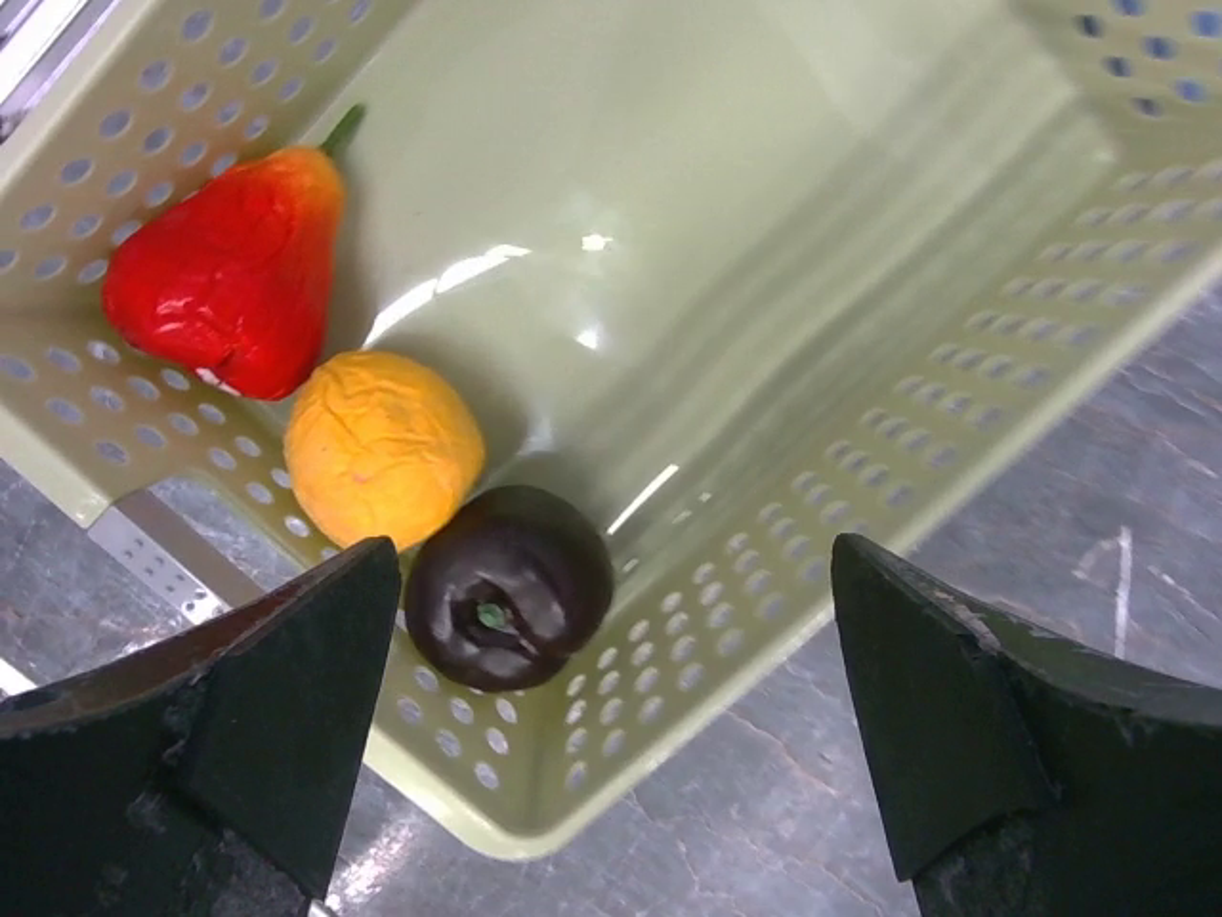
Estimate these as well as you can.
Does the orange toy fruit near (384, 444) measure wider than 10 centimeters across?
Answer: nope
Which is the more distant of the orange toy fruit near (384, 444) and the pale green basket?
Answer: pale green basket
